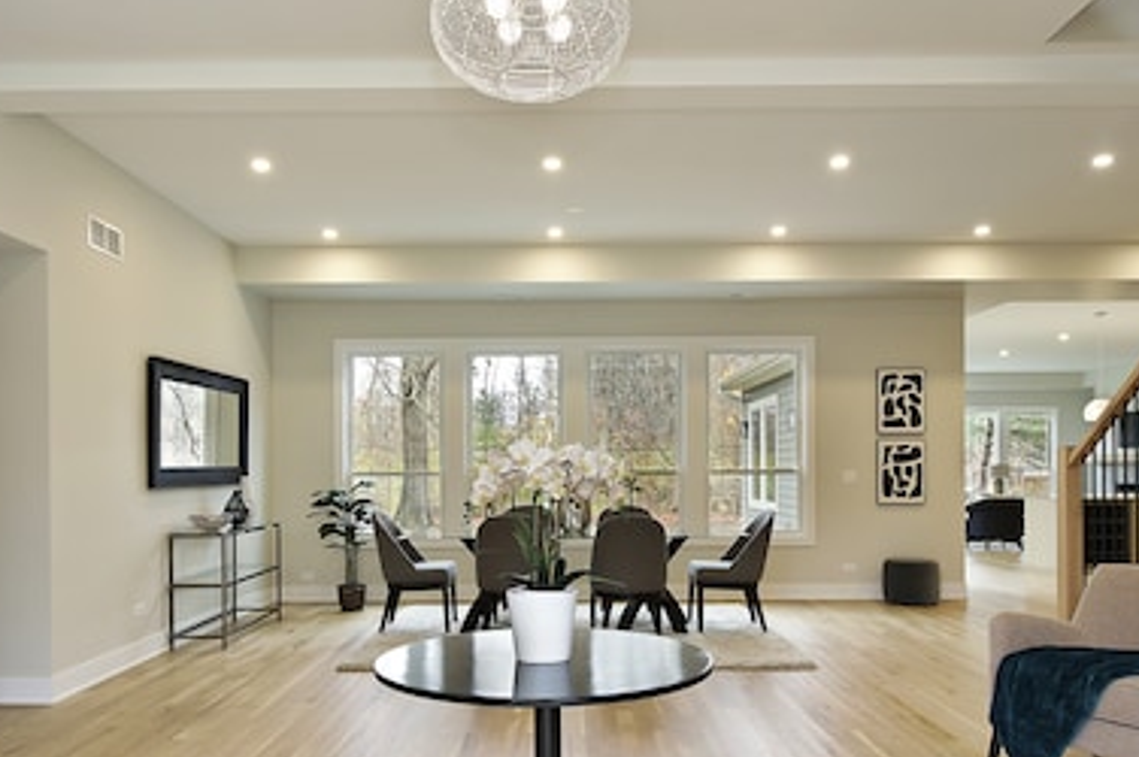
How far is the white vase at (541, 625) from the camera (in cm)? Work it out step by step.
Edge pixels: (541, 588), (541, 665)
Actual size ≈ 20.3 cm
Size in the image = 665 - 588 = 77 px
Focal length ≈ 920 px
Distance = focal length · actual size / size in the image = 920 · 20.3 / 77 = 242.5 cm
